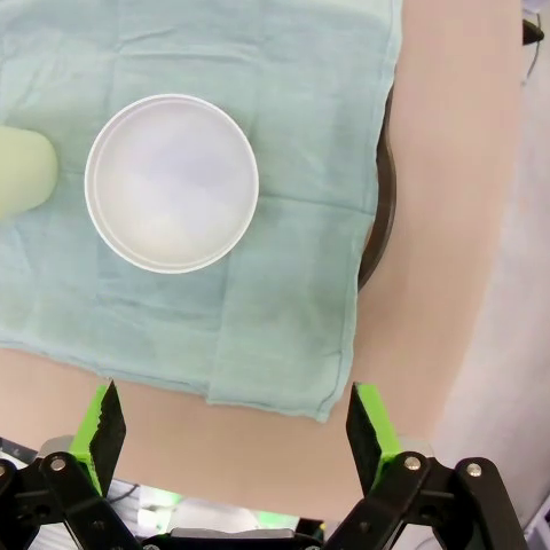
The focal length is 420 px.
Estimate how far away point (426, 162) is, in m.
0.279
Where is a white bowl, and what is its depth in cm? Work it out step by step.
Pixel: (172, 169)
Endpoints: (85, 183), (258, 183)
Apparent size = 258 - 85 = 173 px
True size ≈ 12.0 cm
Distance = focal length · true size / apparent size = 420 · 12.0 / 173 = 29.1 cm
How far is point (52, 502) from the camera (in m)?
0.088
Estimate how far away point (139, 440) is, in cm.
37.7
